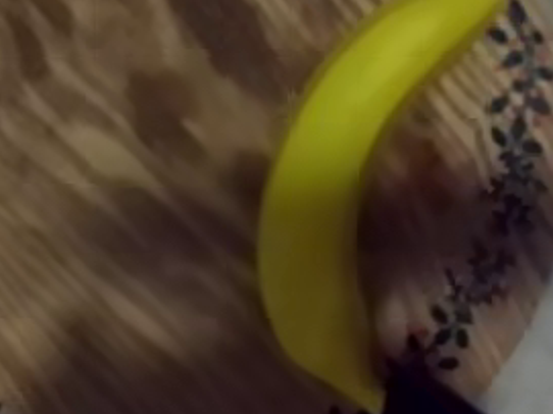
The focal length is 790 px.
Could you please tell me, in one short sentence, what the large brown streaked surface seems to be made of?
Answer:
It seems to be made of wood.
How far away does the board at pixel <54, 141> sit from the point where this was shot? Give it in centimeters. A rough figure will do. Spell it out.
Answer:
thirty-two centimetres
From the camera's point of view, is the banana at pixel <341, 186> more than 55 centimetres away?
Answer:
no
Let me check the distance from the banana at pixel <341, 186> to the board at pixel <54, 141>. Give it in centimeters. A rough figure will do. Spell it out.
Answer:
twelve centimetres
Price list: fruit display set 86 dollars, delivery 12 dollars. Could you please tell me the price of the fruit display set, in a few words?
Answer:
86 dollars
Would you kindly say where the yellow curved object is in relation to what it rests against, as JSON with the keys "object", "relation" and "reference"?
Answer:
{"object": "yellow banana", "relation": "on", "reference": "brown surface"}
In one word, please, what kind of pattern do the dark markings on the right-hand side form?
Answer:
Floral
